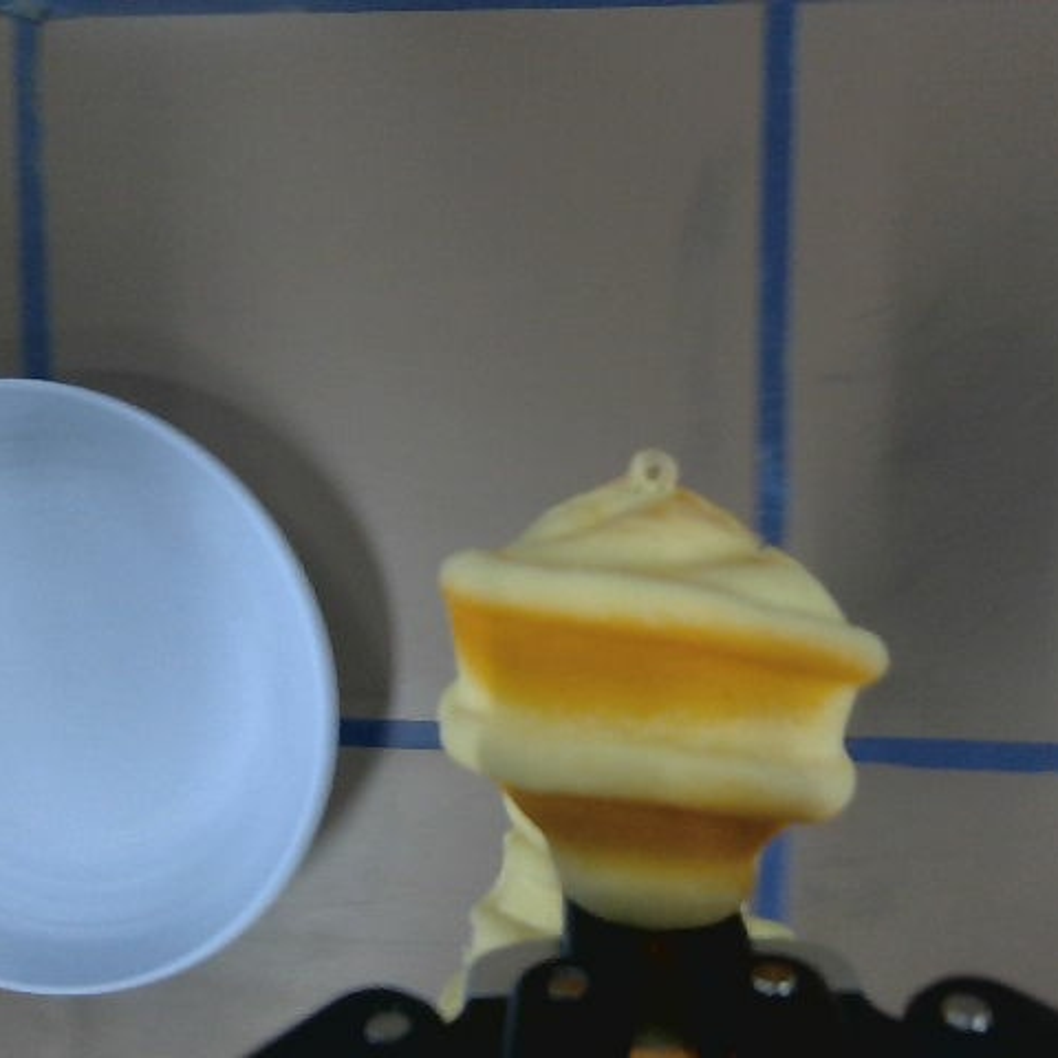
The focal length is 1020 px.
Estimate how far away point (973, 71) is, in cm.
30.7
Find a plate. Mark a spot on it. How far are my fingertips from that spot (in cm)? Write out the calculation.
Where the fingertips would meet: at (642, 905), depth ~ 16.0 cm
Plate: at (98, 721), depth ~ 35.0 cm
Forward = object depth - fingertip depth = 35.0 - 16.0 = 19.0 cm
Right of the fingertips ~ -17.4 cm
Down from the fingertips ~ 0.9 cm
Distance = sqrt(forward**2 + right**2 + down**2) = sqrt(19.0**2 + (-17.4)**2 + 0.9**2) = 25.8 cm
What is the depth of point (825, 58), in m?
0.310
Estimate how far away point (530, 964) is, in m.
0.123
